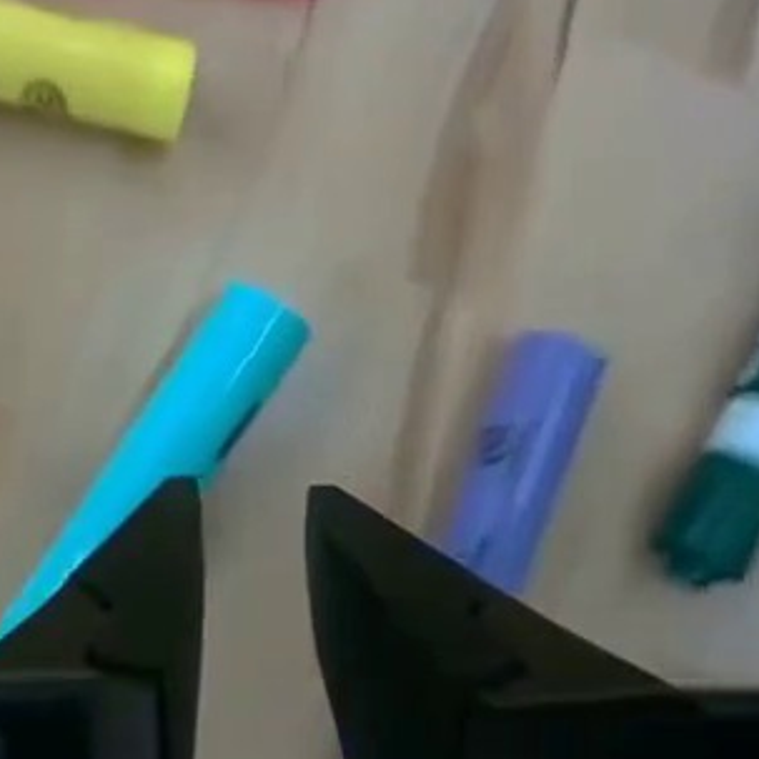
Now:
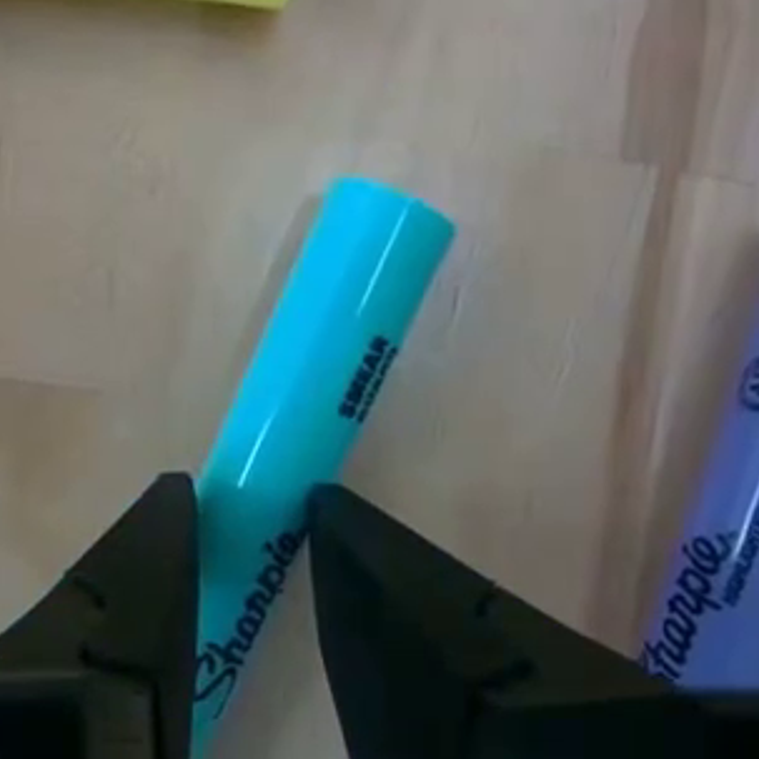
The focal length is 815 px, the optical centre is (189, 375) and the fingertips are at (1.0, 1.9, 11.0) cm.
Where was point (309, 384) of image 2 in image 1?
[194, 432]
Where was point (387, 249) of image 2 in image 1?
[261, 338]
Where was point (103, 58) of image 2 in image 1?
[37, 164]
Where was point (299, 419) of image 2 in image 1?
[185, 457]
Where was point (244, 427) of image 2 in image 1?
[137, 459]
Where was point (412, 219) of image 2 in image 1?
[281, 319]
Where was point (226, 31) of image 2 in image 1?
[132, 154]
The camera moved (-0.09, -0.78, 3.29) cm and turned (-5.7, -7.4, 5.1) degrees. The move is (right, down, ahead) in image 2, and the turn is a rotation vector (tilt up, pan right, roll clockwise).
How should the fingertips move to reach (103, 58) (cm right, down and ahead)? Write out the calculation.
Same point in image 1: (37, 164)
Lens distortion: small
With the camera's turn undone = (37, 164) rotated by (5.7, 7.4, -5.1) degrees = (119, 89)
Shift in y = 89 - 58 = 31 px
Pixels from centre = 89 - 375 = -286 px
Depth = (focal length * move down - pixels from centre * move ahead) / shift = (815 * (-0.78) - (-286) * 3.29) / 31 = (-635.7 - (-940.94)) / 31 = 305.24 / 31 = 9.8 cm
Right of the camera = (x - centre x) * depth / focal length = (103 - 189) * 9.8 / 815 = -1.0 cm
Down from the camera = (y - centre y) * depth / focal length = (58 - 375) * 9.8 / 815 = -3.8 cm
From the fingertips = (right, down, depth) - fingertips = (-1.0, -3.8, 9.8) - (1.0, 1.9, 11.0) = (-2.0, -5.7, -1.2) cm
Between the fingers? no
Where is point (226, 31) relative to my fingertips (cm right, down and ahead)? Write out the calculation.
Same point in image 1: (132, 154)
Lens distortion: small
With the camera's turn undone = (132, 154) rotated by (5.7, 7.4, -5.1) degrees = (213, 66)
Shift in y = 66 - 31 = 35 px
Pixels from centre = 66 - 375 = -309 px
Depth = (focal length * move down - pixels from centre * move ahead) / shift = (815 * (-0.78) - (-309) * 3.29) / 35 = (-635.7 - (-1016.61)) / 35 = 380.91 / 35 = 10.9 cm
Right of the camera = (x - centre x) * depth / focal length = (226 - 189) * 10.9 / 815 = 0.5 cm
Down from the camera = (y - centre y) * depth / focal length = (31 - 375) * 10.9 / 815 = -4.6 cm
From the fingertips = (right, down, depth) - fingertips = (0.5, -4.6, 10.9) - (1.0, 1.9, 11.0) = (-0.5, -6.5, -0.1) cm
Between the fingers? no
